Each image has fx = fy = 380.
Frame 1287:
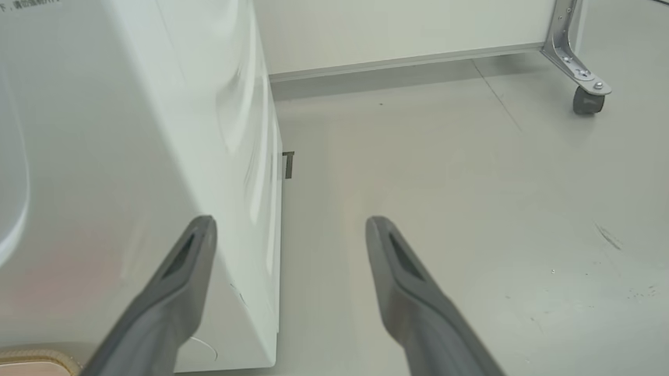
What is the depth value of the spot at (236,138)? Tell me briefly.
Close to 35.7 cm.
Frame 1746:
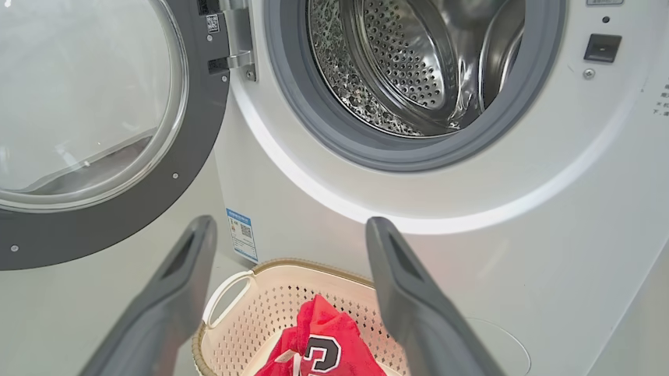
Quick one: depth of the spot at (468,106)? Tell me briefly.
That's 77.0 cm.
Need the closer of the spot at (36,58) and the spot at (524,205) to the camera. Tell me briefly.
The spot at (36,58), it seems.
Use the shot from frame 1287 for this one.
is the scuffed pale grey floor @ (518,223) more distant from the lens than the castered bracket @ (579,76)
No.
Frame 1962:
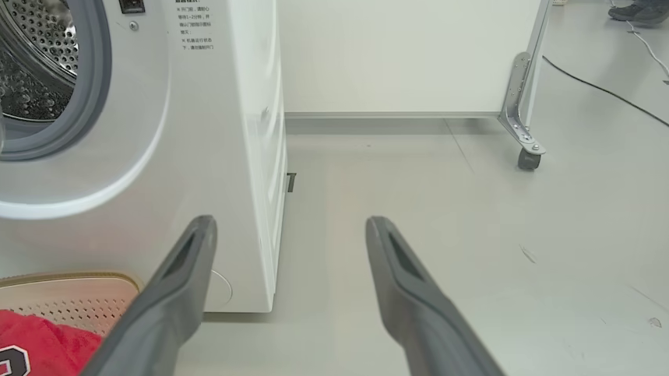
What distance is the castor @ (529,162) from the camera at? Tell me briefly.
Estimated at 96.5 cm.
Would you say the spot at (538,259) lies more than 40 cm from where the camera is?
Yes.
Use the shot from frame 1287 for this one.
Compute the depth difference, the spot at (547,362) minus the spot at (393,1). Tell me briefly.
Estimated -32.4 cm.
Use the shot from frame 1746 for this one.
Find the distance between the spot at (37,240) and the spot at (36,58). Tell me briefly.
Roughly 19.4 cm.
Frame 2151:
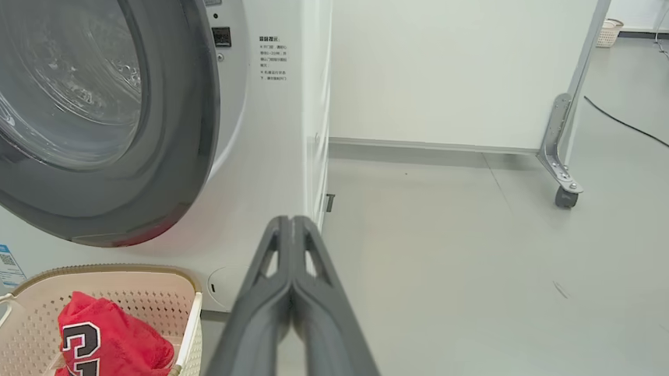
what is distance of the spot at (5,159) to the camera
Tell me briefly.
The spot at (5,159) sits about 43.2 cm away.
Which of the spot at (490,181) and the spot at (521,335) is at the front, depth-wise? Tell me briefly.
The nearer one is the spot at (521,335).
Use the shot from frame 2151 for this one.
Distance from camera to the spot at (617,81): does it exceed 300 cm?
No.
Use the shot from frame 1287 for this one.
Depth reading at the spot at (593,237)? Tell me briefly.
It's roughly 57.2 cm from the lens.
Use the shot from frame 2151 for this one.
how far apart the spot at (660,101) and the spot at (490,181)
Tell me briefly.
Best guess: 112.8 cm.
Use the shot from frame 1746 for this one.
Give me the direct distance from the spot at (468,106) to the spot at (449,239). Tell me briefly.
It's about 39.3 cm.
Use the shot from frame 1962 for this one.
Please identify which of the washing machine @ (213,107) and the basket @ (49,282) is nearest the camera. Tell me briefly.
Closer: the washing machine
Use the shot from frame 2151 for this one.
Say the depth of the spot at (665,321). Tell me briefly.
Close to 70.3 cm.
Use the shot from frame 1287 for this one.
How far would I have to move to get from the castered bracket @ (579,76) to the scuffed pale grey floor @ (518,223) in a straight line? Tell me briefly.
approx 36.6 cm
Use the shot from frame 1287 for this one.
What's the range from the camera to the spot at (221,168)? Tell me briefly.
Looks like 29.3 cm.
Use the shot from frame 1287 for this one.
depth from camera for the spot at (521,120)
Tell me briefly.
I'd say 79.3 cm.
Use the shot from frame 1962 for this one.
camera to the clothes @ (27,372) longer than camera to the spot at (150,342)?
Yes.
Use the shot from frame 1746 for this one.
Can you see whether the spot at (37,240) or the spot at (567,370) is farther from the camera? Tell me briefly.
I think the spot at (567,370).
